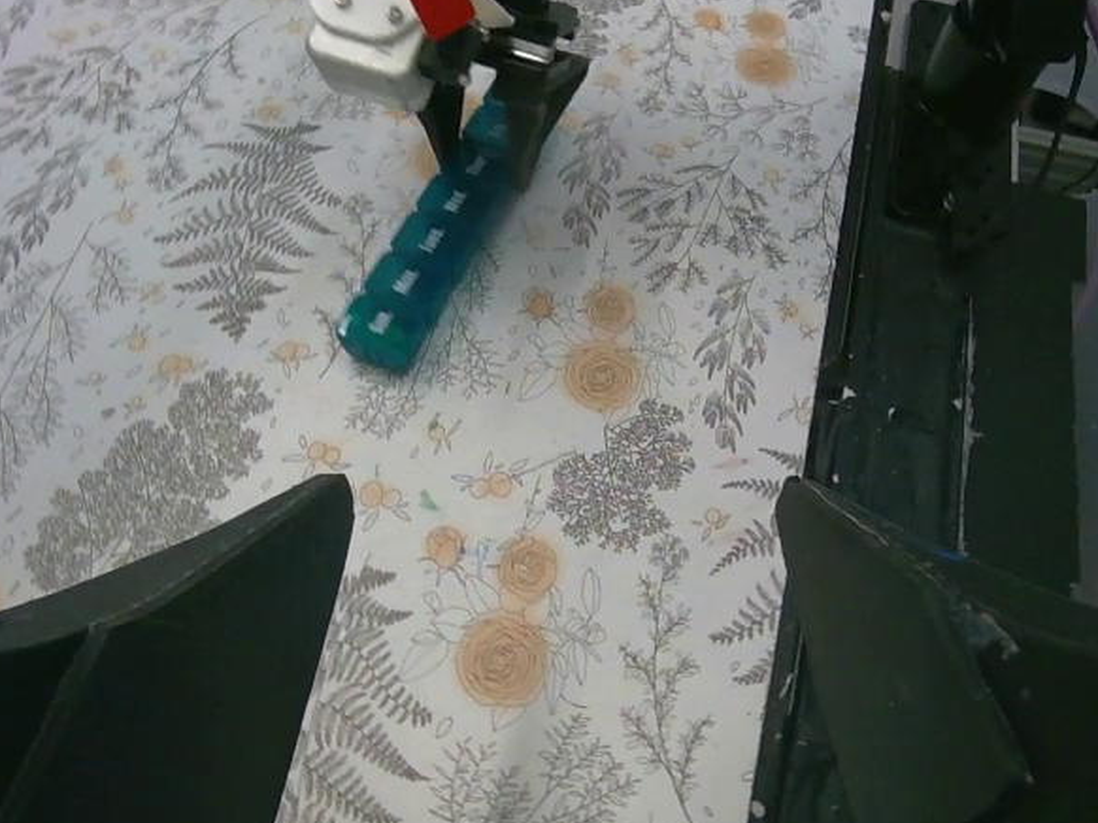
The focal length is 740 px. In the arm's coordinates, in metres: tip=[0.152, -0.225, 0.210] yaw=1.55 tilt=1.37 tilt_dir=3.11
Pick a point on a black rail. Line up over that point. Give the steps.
Black rail: pixel (964, 380)
Going straight down, the gripper lands at: (559, 657)
Offset right in the image ≈ 0.210 m
Offset up in the image ≈ 0.138 m
Image right, in the arm's axes = (cos(yaw), sin(yaw)) = (cos(1.55), sin(1.55)) = (0.021, 1.000)
Image up, in the arm's axes = (-sin(yaw), cos(yaw)) = (-1.000, 0.021)
Move = offset right · image right + offset up · image up = 0.210 · (0.021, 1.000) + 0.138 · (-1.000, 0.021) = (-0.134, 0.213) m
Target = tip + move = (0.152, -0.225) + (-0.134, 0.213) = (0.018, -0.012) m
Length of the move = √((-0.134)² + 0.213²) = 0.252 m
Already lined up (within 0.02 m)? 0.252 ≥ 0.02, so no
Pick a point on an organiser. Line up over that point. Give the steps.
Organiser: pixel (421, 267)
Going straight down, the gripper lands at: (559, 657)
Offset right in the image ≈ -0.073 m
Offset up in the image ≈ 0.185 m
Image right, in the arm's axes = (cos(yaw), sin(yaw)) = (cos(1.55), sin(1.55)) = (0.021, 1.000)
Image up, in the arm's axes = (-sin(yaw), cos(yaw)) = (-1.000, 0.021)
Move = offset right · image right + offset up · image up = -0.073 · (0.021, 1.000) + 0.185 · (-1.000, 0.021) = (-0.187, -0.069) m
Target = tip + move = (0.152, -0.225) + (-0.187, -0.069) = (-0.035, -0.294) m
Length of the move = √((-0.187)² + (-0.069)²) = 0.199 m
Already lined up (within 0.02 m)? 0.199 ≥ 0.02, so no
